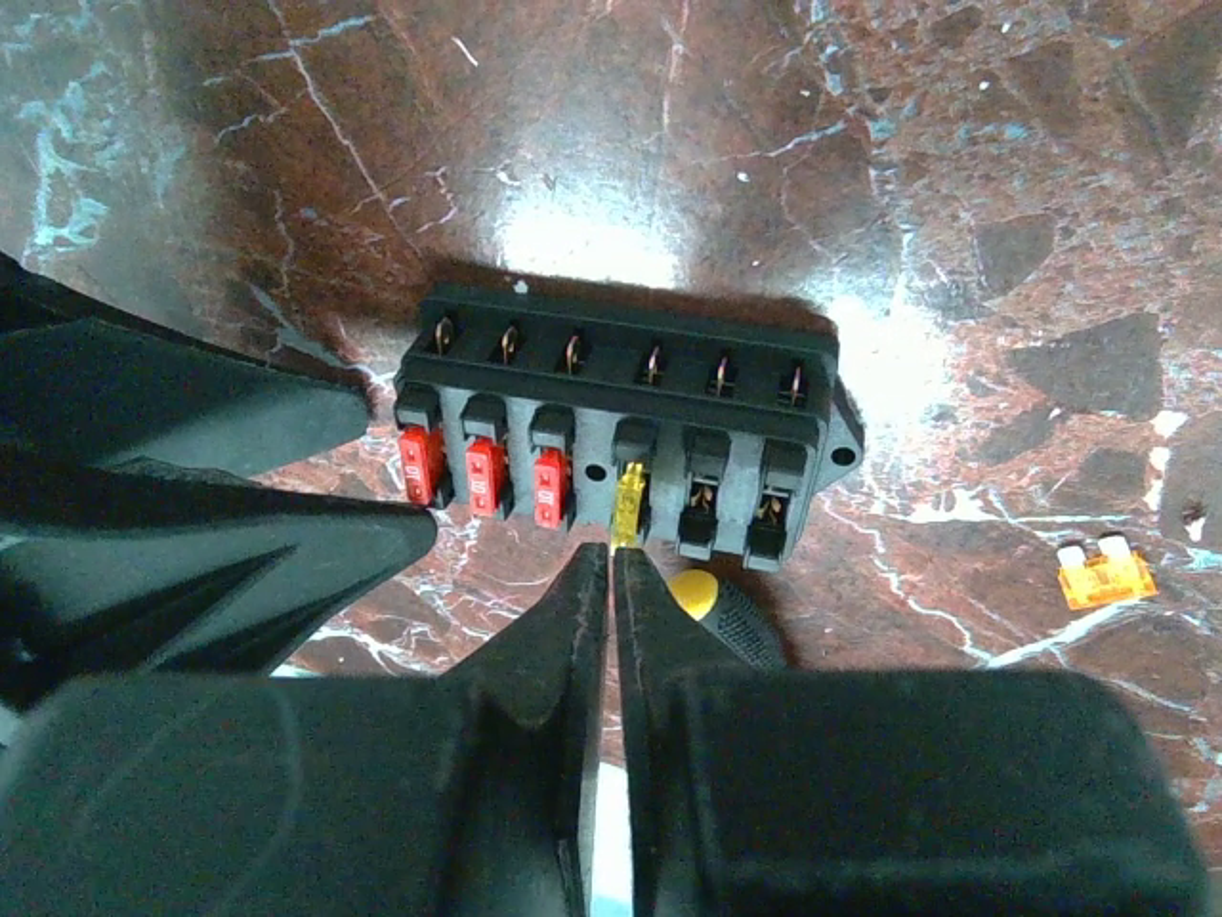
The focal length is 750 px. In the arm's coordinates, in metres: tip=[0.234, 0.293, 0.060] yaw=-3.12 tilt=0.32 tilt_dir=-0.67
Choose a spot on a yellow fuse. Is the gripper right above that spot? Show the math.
Yellow fuse: at (1114, 574)
Going straight down, the gripper lands at: (613, 491)
Offset right in the image ≈ 0.117 m
Offset up in the image ≈ -0.024 m
Image right, in the arm's axes = (cos(yaw), sin(yaw)) = (cos(-3.12), sin(-3.12)) = (-1.000, -0.022)
Image up, in the arm's axes = (-sin(yaw), cos(yaw)) = (0.022, -1.000)
Move = offset right × image right + offset up × image up = 0.117 × (-1.000, -0.022) + (-0.024) × (0.022, -1.000) = (-0.118, 0.021) m
Goal = tip + move = (0.234, 0.293) + (-0.118, 0.021) = (0.116, 0.314) m
Length of the move = √((-0.118)² + 0.021²) = 0.120 m
Lined up (within 0.02 m)? 0.120 ≥ 0.02, so no
